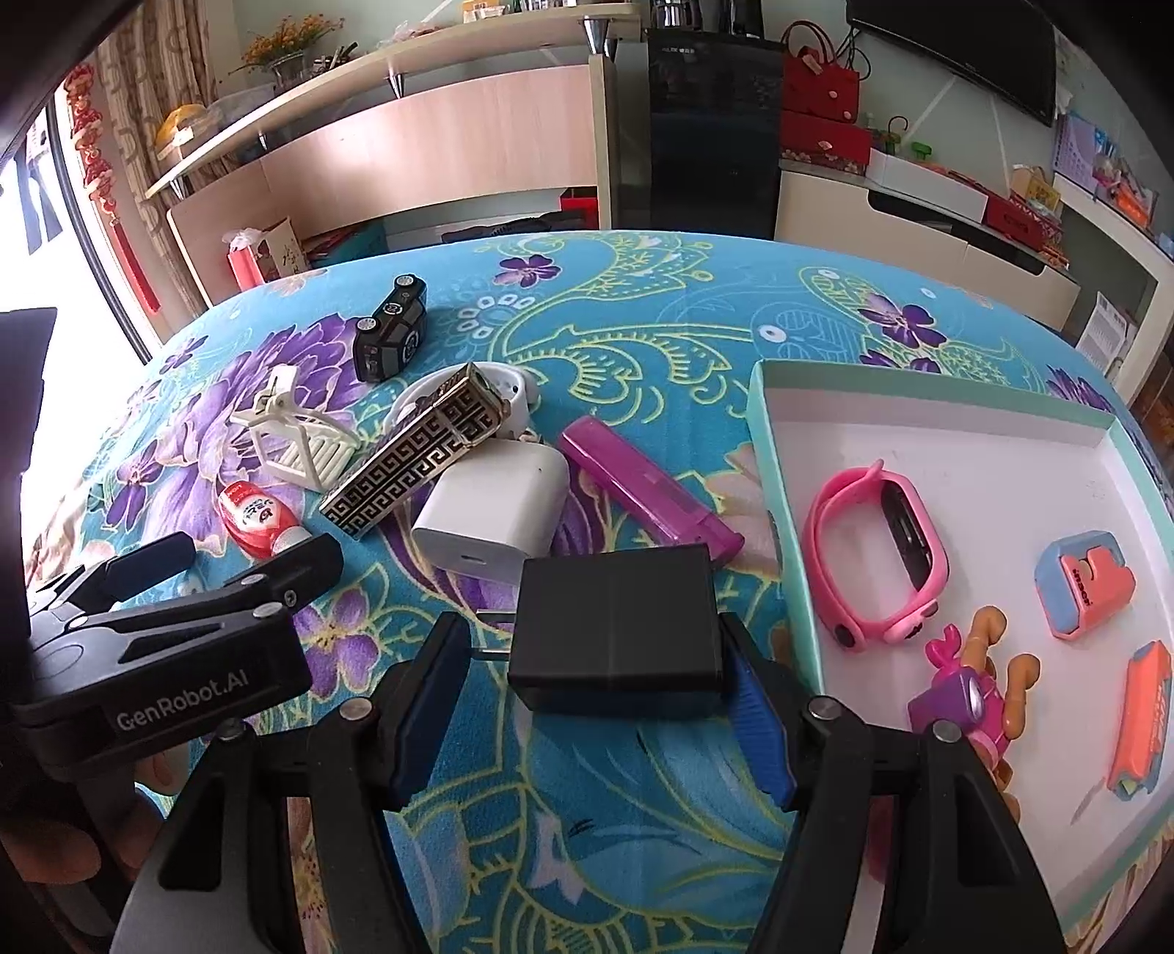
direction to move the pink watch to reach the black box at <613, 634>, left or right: left
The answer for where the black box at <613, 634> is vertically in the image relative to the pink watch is down.
